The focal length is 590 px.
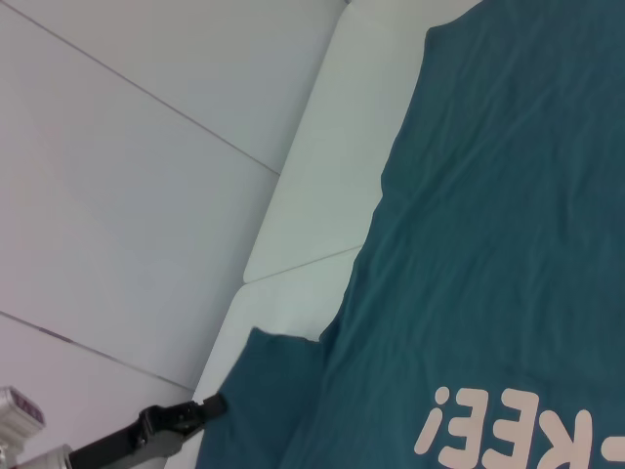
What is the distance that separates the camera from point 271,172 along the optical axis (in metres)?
1.05

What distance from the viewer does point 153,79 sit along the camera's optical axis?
3.135 ft

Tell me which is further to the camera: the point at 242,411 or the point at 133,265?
the point at 133,265

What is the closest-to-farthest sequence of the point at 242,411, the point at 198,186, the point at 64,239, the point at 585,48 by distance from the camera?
the point at 585,48 → the point at 242,411 → the point at 64,239 → the point at 198,186

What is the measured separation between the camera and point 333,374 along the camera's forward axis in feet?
1.79

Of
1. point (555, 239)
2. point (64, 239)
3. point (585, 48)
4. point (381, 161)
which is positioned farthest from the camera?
point (64, 239)

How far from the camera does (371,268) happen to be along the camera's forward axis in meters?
0.59

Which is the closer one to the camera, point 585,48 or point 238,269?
point 585,48

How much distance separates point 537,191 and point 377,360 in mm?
191

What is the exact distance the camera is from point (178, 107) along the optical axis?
3.188ft

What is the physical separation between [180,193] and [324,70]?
1.199 feet

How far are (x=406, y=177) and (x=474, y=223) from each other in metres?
0.14

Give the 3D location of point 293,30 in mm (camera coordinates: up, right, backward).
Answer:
(389, -47, -1120)

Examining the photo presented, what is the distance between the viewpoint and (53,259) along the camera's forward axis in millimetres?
838

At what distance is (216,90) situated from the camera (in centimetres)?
101.3

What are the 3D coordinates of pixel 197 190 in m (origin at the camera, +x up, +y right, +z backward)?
(0.078, -0.197, -0.969)

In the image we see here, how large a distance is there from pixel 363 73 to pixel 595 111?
0.51m

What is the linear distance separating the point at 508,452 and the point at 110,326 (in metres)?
0.65

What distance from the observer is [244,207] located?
1011mm

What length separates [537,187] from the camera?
1.505ft

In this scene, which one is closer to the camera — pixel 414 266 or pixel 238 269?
pixel 414 266

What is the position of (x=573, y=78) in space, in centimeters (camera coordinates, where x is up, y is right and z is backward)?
(12.9, 20.7, -48.4)

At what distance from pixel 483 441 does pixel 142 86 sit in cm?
77.2
